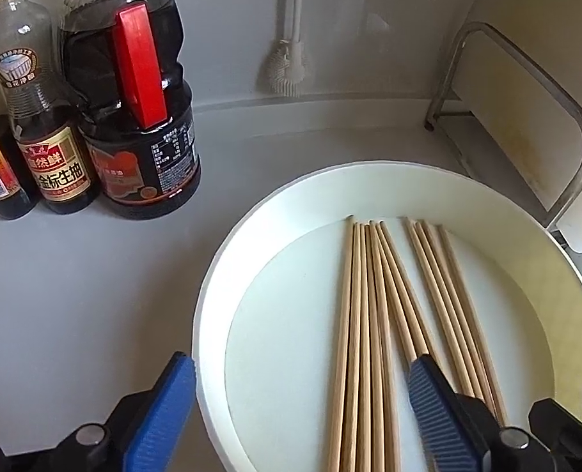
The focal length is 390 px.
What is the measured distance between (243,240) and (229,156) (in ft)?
0.593

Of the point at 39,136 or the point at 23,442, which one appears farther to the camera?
the point at 39,136

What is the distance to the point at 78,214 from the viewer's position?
1.176ft

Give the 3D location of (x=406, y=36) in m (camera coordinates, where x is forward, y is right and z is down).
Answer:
(0.376, 0.124, -0.220)

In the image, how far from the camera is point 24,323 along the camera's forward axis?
0.930 ft

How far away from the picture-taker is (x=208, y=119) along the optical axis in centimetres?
40.4

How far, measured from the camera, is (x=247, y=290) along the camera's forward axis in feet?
0.954

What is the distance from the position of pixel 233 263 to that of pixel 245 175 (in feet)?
0.528

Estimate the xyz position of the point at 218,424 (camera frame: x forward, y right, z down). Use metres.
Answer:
(0.191, -0.040, 0.101)

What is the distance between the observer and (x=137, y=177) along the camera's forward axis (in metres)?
0.312

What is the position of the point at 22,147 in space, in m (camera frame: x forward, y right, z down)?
(0.282, -0.238, -0.081)

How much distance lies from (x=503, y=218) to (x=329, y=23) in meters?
0.248

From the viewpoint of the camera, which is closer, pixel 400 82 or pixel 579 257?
pixel 579 257

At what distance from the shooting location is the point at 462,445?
0.242ft

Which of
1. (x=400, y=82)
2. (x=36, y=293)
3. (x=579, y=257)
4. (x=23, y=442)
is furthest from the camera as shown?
(x=400, y=82)

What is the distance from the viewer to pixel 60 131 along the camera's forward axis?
0.286 metres

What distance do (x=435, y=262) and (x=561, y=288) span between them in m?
0.113

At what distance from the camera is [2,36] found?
0.673 ft

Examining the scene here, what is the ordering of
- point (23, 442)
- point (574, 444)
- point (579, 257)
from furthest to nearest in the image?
point (579, 257)
point (23, 442)
point (574, 444)

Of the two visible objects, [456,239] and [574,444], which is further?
[456,239]

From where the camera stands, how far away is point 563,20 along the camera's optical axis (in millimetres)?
242

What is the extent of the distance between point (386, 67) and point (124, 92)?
28.5 cm

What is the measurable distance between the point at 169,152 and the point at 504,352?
318mm
